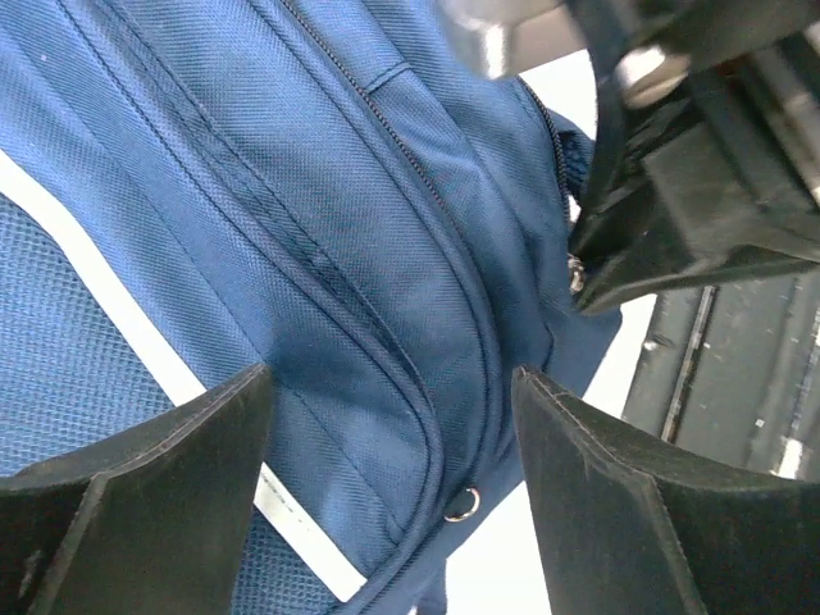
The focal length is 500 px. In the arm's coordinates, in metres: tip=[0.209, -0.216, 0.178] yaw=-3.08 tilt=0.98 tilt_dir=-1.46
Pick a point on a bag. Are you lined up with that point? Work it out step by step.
Bag: pixel (283, 185)
Spot straight below the gripper: (394, 376)
Gap right in the picture ≈ -0.032 m
Gap up in the picture ≈ 0.056 m
Picture right, in the arm's axes = (cos(yaw), sin(yaw)) = (cos(-3.08), sin(-3.08)) = (-0.998, -0.062)
Picture up, in the arm's axes = (-sin(yaw), cos(yaw)) = (0.062, -0.998)
Move = gap right * picture right + gap up * picture up = -0.032 * (-0.998, -0.062) + 0.056 * (0.062, -0.998) = (0.035, -0.054) m
Goal = tip + move = (0.209, -0.216) + (0.035, -0.054) = (0.244, -0.270) m
Distance to move = sqrt(0.035^2 + (-0.054)^2) = 0.064 m
Lined up (within 0.02 m)? 0.064 >= 0.02, so no
